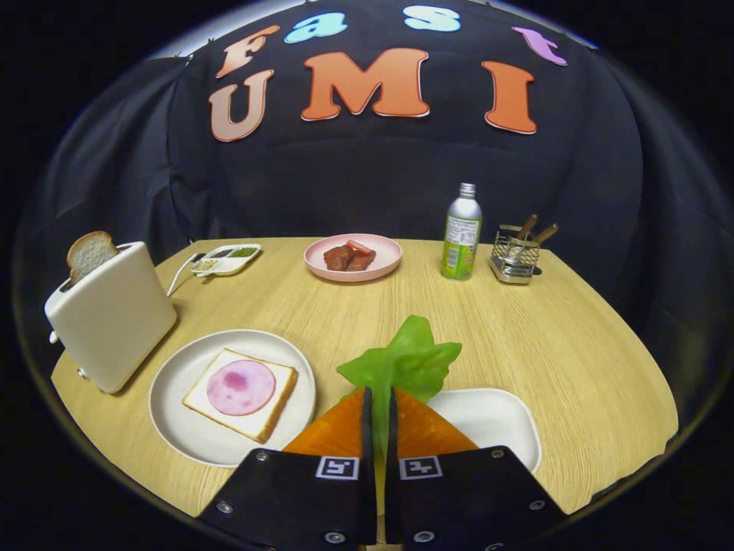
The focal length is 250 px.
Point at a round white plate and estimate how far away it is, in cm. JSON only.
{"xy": [208, 441], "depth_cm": 15.2}
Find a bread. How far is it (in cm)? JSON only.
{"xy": [253, 425], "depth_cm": 17.3}
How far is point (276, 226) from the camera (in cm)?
83.9
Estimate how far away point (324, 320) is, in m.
0.368
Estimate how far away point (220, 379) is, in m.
0.212
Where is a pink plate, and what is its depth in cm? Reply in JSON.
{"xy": [379, 243], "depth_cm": 60.7}
